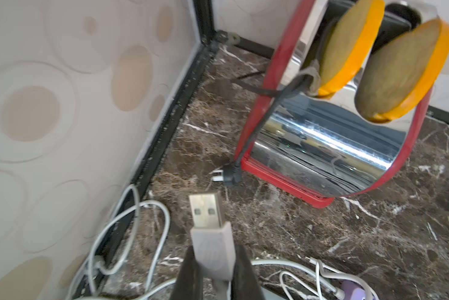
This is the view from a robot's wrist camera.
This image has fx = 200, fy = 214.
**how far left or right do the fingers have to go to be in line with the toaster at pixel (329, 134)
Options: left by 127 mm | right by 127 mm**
right by 127 mm

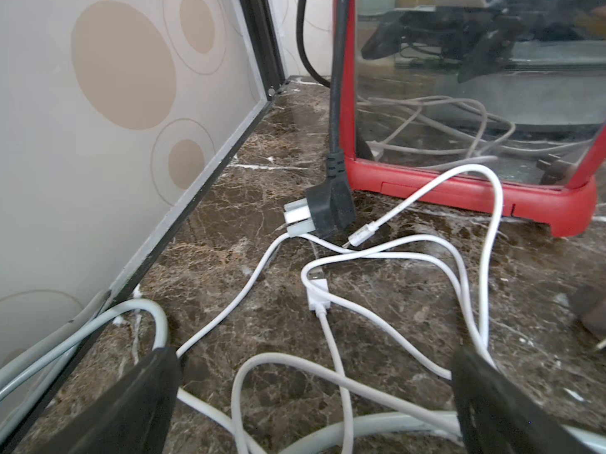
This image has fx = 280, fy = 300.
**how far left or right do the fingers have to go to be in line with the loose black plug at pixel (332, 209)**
Right by 14 mm

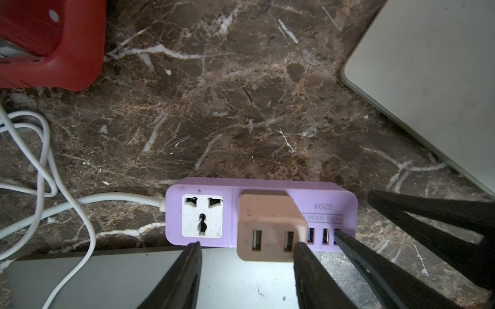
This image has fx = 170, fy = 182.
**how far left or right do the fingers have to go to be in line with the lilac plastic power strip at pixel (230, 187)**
Left by 12 mm

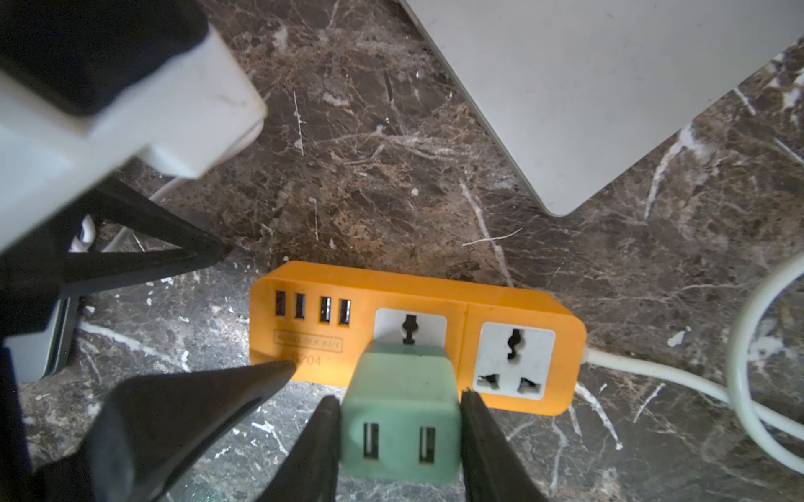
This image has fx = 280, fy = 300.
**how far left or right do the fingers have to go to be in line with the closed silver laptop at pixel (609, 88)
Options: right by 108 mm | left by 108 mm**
right by 108 mm

